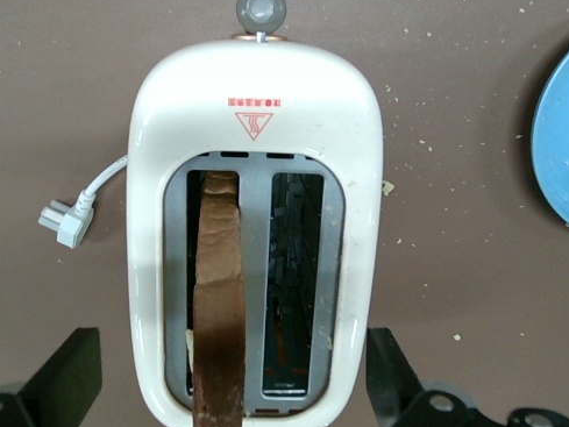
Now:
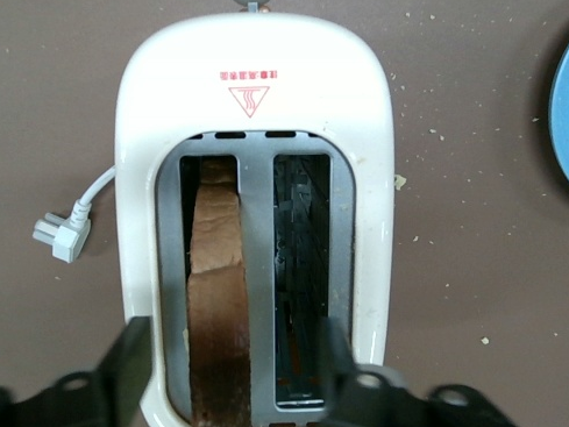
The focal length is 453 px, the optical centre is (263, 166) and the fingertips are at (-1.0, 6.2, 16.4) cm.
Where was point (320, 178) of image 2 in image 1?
[313, 191]
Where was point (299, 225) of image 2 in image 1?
[291, 229]
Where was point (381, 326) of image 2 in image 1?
[360, 329]
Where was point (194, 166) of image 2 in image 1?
[199, 175]
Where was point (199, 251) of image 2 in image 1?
[203, 264]
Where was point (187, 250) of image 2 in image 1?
[191, 254]
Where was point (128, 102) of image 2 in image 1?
[143, 119]
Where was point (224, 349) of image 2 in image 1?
[224, 353]
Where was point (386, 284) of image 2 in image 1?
[367, 292]
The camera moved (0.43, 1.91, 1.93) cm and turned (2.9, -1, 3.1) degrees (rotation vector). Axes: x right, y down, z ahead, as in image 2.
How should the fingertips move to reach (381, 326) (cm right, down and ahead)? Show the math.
Match in image 1: (360, 329)
Lens distortion: small
With the camera's turn undone = (360, 329) rotated by (-2.9, 1, -3.1) degrees = (380, 350)
Shift in y = 350 - 326 = 24 px
Pixels from centre = 350 - 166 = 184 px
Depth = (focal length * move down - pixels from centre * move ahead) / shift = (453 * 1.91 - 184 * 1.93) / 24 = (865.23 - 355.12) / 24 = 510.11 / 24 = 21.3 cm
Right of the camera = (x - centre x) * depth / focal length = (381 - 263) * 21.3 / 453 = 5.5 cm
Down from the camera = (y - centre y) * depth / focal length = (326 - 166) * 21.3 / 453 = 7.5 cm
Offset = (right, down, depth) - fingertips = (5.5, 7.5, 21.3) - (-1.0, 6.2, 16.4) = (6.5, 1.3, 4.9) cm
Between the fingers? no
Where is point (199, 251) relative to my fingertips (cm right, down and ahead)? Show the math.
Match in image 1: (203, 264)
Lens distortion: small
With the camera's turn undone = (203, 264) rotated by (-2.9, 1, -3.1) degrees = (216, 291)
Shift in y = 291 - 251 = 40 px
Pixels from centre = 291 - 166 = 125 px
Depth = (focal length * move down - pixels from centre * move ahead) / shift = (453 * 1.91 - 125 * 1.93) / 40 = (865.23 - 241.25) / 40 = 623.98 / 40 = 15.6 cm
Right of the camera = (x - centre x) * depth / focal length = (199 - 263) * 15.6 / 453 = -2.2 cm
Down from the camera = (y - centre y) * depth / focal length = (251 - 166) * 15.6 / 453 = 2.9 cm
Offset = (right, down, depth) - fingertips = (-2.2, 2.9, 15.6) - (-1.0, 6.2, 16.4) = (-1.2, -3.3, -0.8) cm
Between the fingers? no
